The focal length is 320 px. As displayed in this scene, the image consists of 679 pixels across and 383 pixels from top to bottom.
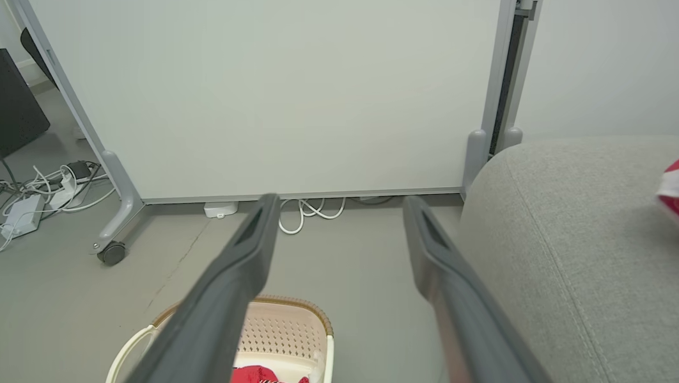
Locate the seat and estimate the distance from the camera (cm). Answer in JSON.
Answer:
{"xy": [619, 277], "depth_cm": 24.5}

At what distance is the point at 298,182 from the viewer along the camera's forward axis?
844mm

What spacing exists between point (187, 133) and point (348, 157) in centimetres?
40.3

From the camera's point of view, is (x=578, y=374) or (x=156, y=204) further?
(x=156, y=204)

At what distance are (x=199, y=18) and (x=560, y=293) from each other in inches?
28.92

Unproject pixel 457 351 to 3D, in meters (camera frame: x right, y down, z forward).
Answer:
(0.024, 0.033, 0.064)

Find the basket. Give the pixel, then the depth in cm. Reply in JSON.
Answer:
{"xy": [296, 332], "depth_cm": 52.5}

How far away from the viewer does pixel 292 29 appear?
61.9 cm

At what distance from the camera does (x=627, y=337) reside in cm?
21.2

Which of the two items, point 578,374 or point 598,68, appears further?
point 598,68

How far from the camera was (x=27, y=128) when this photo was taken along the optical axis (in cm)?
159.7

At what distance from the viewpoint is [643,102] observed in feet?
2.092

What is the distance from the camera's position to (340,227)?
852 millimetres

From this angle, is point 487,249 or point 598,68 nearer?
point 487,249

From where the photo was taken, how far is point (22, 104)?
1.570 metres

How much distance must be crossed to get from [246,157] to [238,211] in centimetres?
21.9

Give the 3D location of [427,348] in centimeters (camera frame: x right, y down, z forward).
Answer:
(16.0, 28.6, 56.6)

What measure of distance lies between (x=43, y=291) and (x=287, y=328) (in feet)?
2.304

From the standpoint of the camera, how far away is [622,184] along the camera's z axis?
0.324 metres
